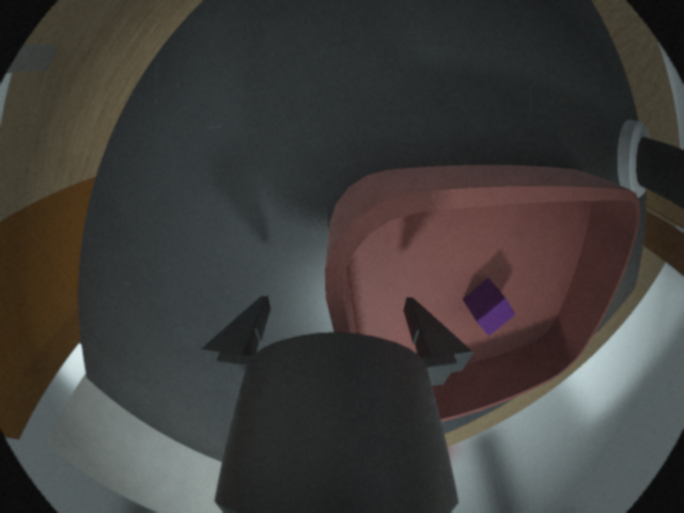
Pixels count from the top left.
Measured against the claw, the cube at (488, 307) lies right.
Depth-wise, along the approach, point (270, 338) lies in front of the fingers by 3 centimeters.
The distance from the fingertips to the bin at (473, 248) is 11 centimeters.
